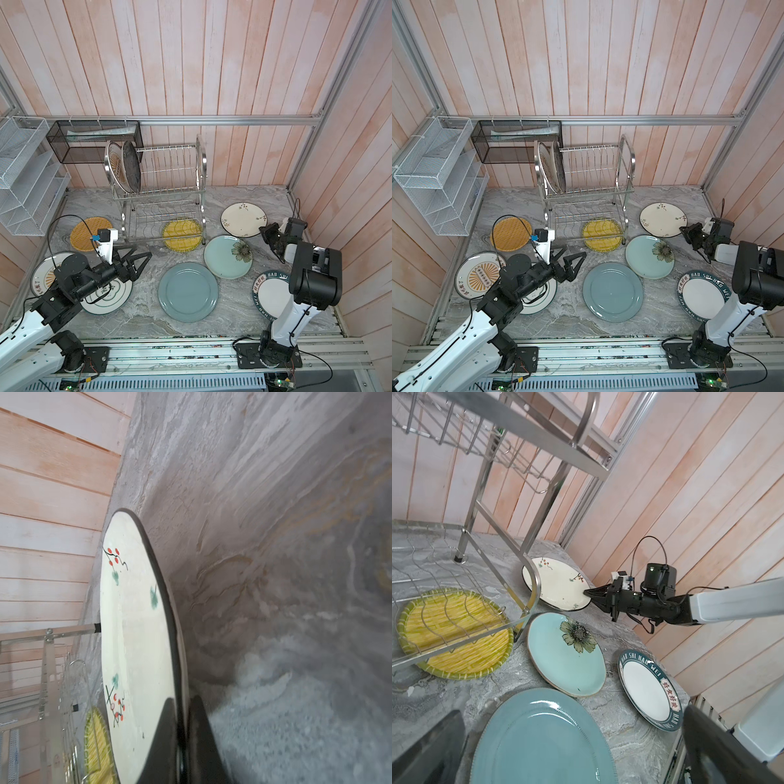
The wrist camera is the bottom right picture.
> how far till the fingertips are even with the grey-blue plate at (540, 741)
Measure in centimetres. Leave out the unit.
14
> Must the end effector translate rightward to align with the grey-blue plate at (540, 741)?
no
